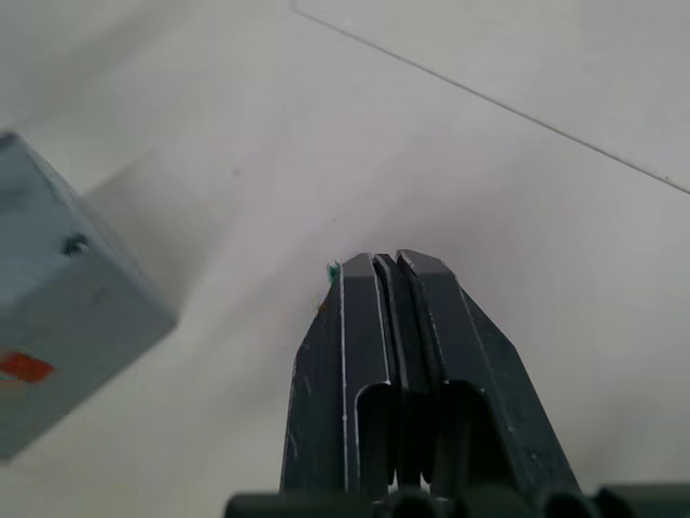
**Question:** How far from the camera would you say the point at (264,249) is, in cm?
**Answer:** Somewhere near 17 centimetres.

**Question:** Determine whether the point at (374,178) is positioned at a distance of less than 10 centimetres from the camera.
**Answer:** no

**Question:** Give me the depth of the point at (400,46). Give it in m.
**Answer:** 0.23 metres or so.

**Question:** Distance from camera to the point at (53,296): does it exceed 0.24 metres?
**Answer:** no

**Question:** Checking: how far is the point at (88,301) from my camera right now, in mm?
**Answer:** Around 119 millimetres.

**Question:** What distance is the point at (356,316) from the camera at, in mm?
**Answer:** It's roughly 68 millimetres from the lens.

